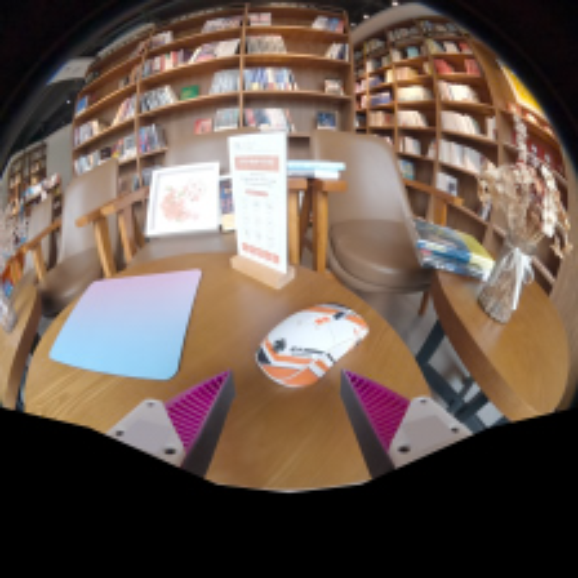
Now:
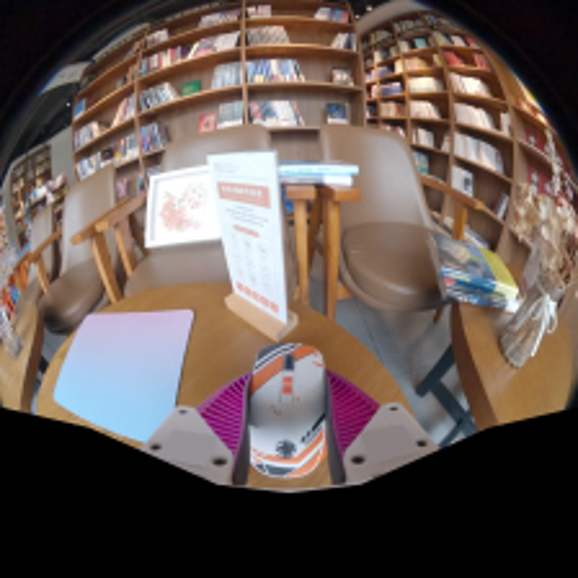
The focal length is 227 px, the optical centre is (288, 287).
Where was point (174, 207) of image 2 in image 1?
[174, 200]
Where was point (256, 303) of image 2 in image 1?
[259, 259]
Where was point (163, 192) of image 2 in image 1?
[165, 185]
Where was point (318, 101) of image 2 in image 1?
[310, 110]
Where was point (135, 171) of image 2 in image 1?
[131, 172]
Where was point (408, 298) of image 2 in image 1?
[392, 277]
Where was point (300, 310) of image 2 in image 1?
[296, 269]
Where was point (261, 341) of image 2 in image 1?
[263, 289]
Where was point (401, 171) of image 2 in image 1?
[385, 173]
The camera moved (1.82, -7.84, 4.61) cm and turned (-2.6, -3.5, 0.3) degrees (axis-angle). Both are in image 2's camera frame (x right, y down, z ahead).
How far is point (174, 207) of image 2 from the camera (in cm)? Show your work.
Match in image 1: (174, 200)
Lens distortion: too large to triangulate
Depth by eye ≈ 69.8 cm
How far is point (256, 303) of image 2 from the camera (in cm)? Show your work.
Match in image 1: (259, 259)
Lens distortion: small
Without the rotation = (259, 259) rotated by (2.6, 3.5, -0.3) degrees = (273, 249)
Parallax in y = 249 - 303 = -54 px
Pixels from centre = 249 - 287 = -38 px
Depth = (focal length × move down - pixels from centre × move ahead) / parallax = (227 × (-7.84) - (-38) × 4.61) / (-54) = (-1779.68 - (-175.18)) / (-54) = -1604.5 / (-54) = 29.7 cm
